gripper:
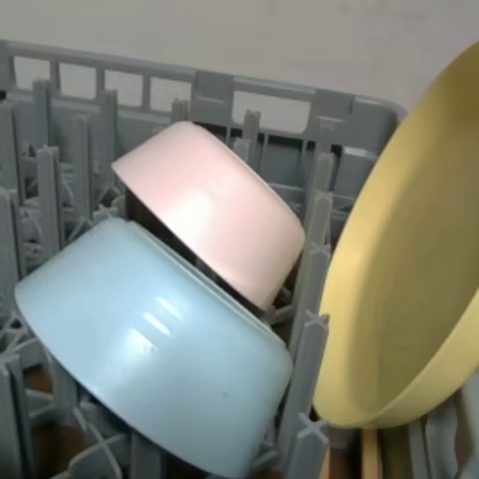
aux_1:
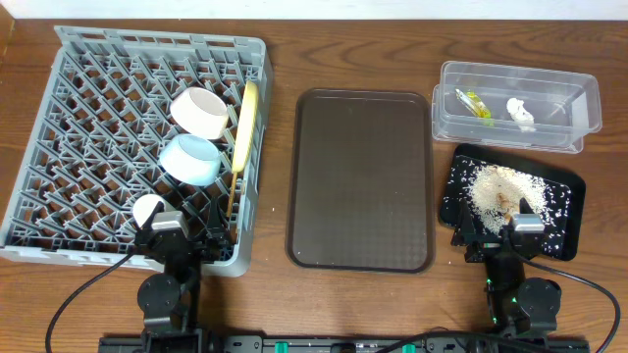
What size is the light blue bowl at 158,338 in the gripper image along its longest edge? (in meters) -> Approximately 0.101 m.
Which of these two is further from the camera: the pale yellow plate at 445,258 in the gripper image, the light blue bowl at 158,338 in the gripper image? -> The pale yellow plate.
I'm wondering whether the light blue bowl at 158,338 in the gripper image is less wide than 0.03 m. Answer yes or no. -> No.
